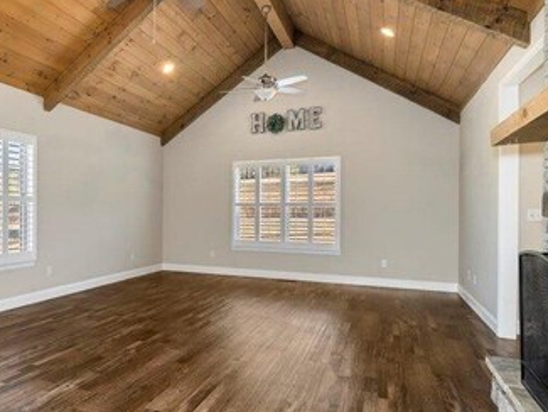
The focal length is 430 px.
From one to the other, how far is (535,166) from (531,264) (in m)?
2.44

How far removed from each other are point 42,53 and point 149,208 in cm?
377

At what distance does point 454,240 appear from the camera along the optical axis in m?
7.22

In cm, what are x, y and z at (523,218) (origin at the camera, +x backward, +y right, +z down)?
(-482, 236, 13)

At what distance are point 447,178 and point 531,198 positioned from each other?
2.45m

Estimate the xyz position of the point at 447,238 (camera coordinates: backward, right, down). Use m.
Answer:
(-7.25, 2.52, 0.51)

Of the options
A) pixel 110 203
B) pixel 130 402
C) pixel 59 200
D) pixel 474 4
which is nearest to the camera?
pixel 130 402

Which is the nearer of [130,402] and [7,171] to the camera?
[130,402]

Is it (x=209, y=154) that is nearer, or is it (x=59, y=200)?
(x=59, y=200)

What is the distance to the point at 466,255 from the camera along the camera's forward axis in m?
6.60

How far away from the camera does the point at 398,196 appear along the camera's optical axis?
24.4ft

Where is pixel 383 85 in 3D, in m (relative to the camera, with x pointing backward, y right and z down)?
(-7.37, 1.63, -1.91)

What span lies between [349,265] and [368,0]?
13.8 feet

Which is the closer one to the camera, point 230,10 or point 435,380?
point 435,380

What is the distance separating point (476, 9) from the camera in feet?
12.9

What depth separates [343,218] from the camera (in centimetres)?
768

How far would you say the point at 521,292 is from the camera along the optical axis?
114 inches

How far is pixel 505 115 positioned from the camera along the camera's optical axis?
4.66 metres

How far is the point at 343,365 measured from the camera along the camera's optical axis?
3679mm

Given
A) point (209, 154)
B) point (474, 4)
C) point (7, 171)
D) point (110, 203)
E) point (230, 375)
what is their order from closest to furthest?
point (230, 375)
point (474, 4)
point (7, 171)
point (110, 203)
point (209, 154)

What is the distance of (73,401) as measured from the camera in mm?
2612

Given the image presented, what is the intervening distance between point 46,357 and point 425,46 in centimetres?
520

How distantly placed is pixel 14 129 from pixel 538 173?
228 inches
